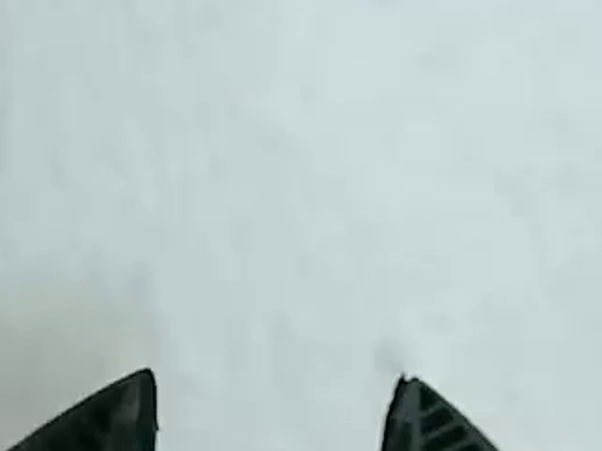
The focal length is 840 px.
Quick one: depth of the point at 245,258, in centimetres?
20.6 centimetres
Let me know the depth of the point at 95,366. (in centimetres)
19.9 centimetres
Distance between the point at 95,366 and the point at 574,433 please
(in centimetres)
11.5 centimetres
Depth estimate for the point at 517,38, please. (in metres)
0.228 metres
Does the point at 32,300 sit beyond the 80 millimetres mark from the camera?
Yep
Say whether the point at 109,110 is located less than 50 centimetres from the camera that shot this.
Yep
